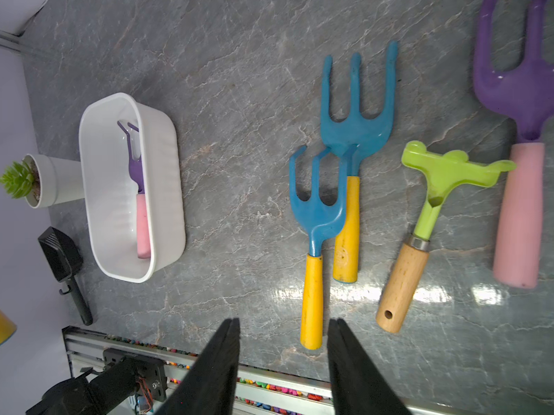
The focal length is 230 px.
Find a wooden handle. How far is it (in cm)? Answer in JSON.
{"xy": [412, 260], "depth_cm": 20.8}
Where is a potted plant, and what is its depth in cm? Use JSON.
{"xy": [45, 179], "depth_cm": 39.3}
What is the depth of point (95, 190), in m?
0.373
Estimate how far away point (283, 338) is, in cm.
30.2
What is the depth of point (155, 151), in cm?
31.4
